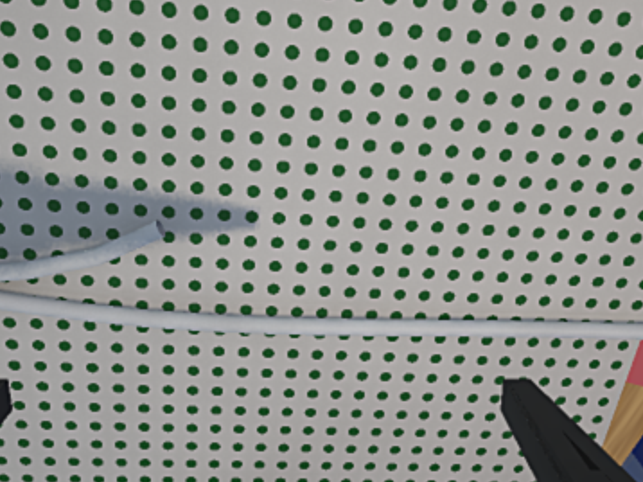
Point column 169, row 301 vs point column 61, row 4, which is nearer the lens?
Point column 61, row 4.
How much distance separates the camera from point column 336, row 396 (mm)? Roughly is fine.
240 millimetres.
How far away from the viewer does point column 570, row 123 sit (mm)? Roughly is fine.
197 millimetres.
Work out how far point column 437, row 171 is from the camera's viewpoint. Answer in mm. Roughly is fine.
201 millimetres.
Estimate the real-world distance between point column 45, row 261 and point column 437, row 171. Answer in mm. Roughly is fine.
136 millimetres.
how far away is point column 56, row 214 from the camera in this shot
Answer in mm. Roughly is fine.
196 millimetres.
What's the spatial distance between point column 336, row 396 and point column 56, row 214 (mm)? Roughly is fine.
126 millimetres.
distance camera point column 45, row 261
Answer in mm. Roughly is fine.
198 millimetres.
